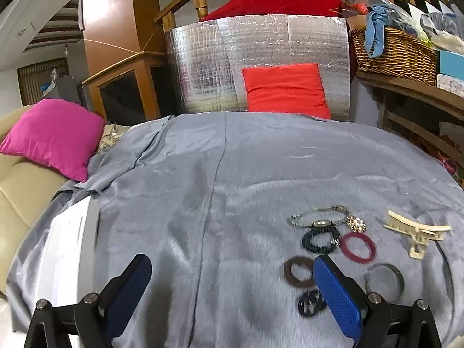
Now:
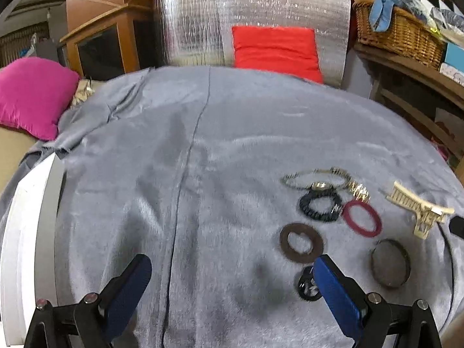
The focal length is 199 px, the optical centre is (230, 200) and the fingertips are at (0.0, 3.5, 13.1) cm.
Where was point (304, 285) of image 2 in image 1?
[304, 305]
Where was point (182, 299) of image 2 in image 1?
[206, 317]
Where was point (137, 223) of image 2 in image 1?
[169, 259]
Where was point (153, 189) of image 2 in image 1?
[183, 232]
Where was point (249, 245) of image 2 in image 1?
[260, 275]
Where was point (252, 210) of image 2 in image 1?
[263, 248]
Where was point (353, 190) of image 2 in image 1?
[350, 223]
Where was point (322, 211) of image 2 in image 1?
[321, 244]
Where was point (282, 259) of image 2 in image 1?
[286, 286]
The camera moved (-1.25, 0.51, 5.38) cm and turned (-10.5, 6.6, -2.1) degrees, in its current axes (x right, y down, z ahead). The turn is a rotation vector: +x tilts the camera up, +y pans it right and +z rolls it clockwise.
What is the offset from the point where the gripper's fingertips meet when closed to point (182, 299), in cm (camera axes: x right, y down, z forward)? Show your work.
Same point in image 1: (206, 317)
Lens distortion: too large to triangulate
Depth by eye: about 16.3 cm
Right of the camera: about -4.4 cm
Down from the camera: about 9.1 cm
From the fingertips = (right, down, depth) - fingertips = (-4.4, 9.1, 16.3) - (0.0, 3.5, 13.1) = (-4.4, 5.6, 3.2) cm
Between the fingers? no
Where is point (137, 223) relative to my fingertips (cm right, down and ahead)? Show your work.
Same point in image 1: (169, 259)
Lens distortion: small
Corrected for the turn = (169, 259) rotated by (10.5, -6.6, 2.1) degrees = (144, 220)
Parallax in x = 144 - 137 = 7 px, too small to triangulate
Depth by eye: about 20.9 cm
Right of the camera: about -10.6 cm
Down from the camera: about 2.6 cm
From the fingertips = (right, down, depth) - fingertips = (-10.6, 2.6, 20.9) - (0.0, 3.5, 13.1) = (-10.6, -0.9, 7.8) cm
Between the fingers? no
